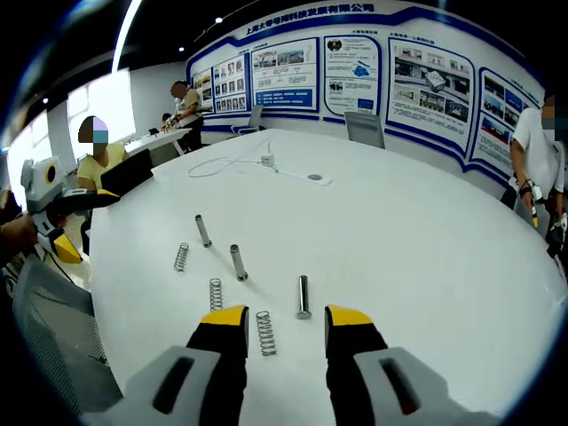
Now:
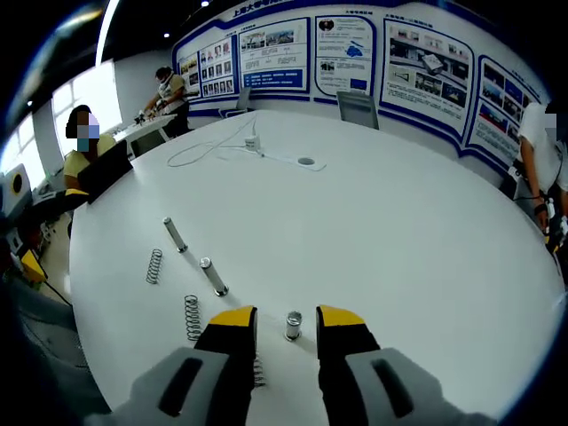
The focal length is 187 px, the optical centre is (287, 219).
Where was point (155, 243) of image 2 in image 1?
[183, 238]
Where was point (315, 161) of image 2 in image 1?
[323, 177]
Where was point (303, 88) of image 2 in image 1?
[313, 107]
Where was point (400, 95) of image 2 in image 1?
[405, 113]
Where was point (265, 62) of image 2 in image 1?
[277, 81]
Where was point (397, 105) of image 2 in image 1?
[402, 123]
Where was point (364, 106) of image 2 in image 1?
[371, 125]
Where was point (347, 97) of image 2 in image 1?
[355, 116]
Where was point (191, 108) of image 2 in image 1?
[204, 123]
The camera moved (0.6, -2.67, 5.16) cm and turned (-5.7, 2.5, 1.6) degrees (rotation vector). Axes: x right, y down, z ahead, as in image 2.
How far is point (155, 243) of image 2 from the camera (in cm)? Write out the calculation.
Match in image 1: (183, 238)
Lens distortion: too large to triangulate
Depth by eye ≈ 24.6 cm
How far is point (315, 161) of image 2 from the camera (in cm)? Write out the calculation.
Match in image 1: (323, 177)
Lens distortion: small
With the camera's turn undone = (323, 177) rotated by (5.7, -2.5, -1.6) degrees = (314, 156)
Parallax in y = 156 − 161 = -5 px, too small to triangulate
Depth by eye ≈ 44.7 cm
